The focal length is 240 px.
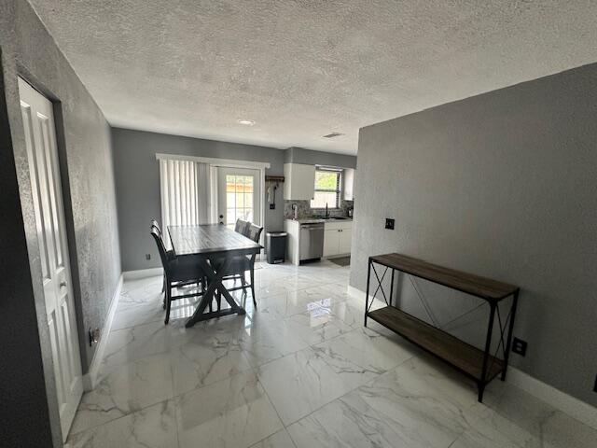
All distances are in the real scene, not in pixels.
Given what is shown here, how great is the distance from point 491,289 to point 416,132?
5.15ft

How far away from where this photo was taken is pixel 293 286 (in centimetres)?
365

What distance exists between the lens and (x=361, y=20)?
3.72 feet

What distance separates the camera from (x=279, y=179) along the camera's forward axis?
4.80 m

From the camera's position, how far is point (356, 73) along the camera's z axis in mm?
1657

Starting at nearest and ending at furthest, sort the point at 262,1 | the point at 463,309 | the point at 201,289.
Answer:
the point at 262,1 → the point at 463,309 → the point at 201,289

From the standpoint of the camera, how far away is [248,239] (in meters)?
3.05

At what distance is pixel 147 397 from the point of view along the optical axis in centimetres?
165

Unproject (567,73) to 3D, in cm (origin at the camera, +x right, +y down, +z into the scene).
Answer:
(169, -94, 153)

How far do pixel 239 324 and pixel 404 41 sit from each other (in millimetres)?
2676

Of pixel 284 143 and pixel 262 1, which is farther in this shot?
pixel 284 143

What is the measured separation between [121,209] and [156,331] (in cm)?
210

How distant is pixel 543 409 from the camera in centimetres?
163

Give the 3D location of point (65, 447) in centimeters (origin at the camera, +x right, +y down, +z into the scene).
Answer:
(-125, 120, 131)

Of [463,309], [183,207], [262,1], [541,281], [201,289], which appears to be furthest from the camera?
[183,207]

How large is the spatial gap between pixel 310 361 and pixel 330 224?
10.4ft

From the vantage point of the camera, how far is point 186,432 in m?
1.42

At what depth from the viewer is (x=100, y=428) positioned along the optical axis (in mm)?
1420

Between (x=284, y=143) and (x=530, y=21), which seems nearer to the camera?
(x=530, y=21)

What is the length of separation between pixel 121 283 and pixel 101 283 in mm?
1495

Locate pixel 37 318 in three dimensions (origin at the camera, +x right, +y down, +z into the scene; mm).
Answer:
(-1060, 385, 990)

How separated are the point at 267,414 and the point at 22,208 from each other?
5.43 feet

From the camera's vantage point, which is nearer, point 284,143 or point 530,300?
point 530,300
